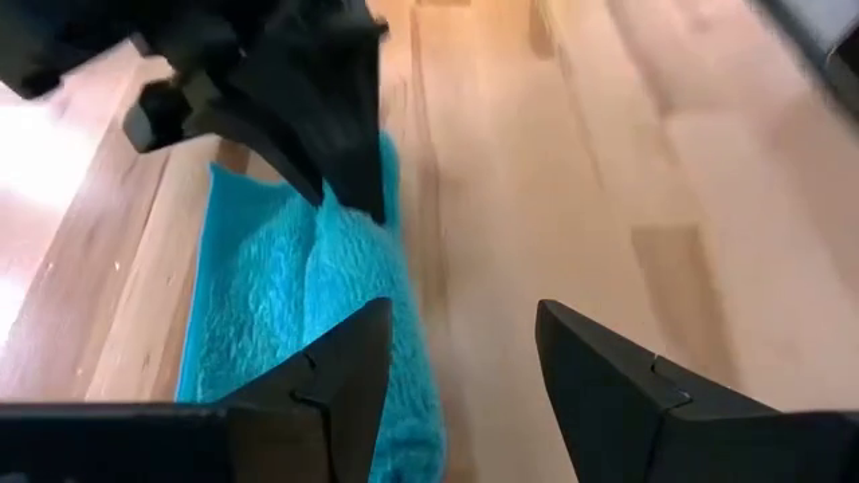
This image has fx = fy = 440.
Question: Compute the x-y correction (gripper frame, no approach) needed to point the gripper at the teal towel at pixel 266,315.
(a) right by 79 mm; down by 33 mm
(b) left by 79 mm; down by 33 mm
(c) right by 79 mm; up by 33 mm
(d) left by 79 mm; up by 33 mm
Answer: b

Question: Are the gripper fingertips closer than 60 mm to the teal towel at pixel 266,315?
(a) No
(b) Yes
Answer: a

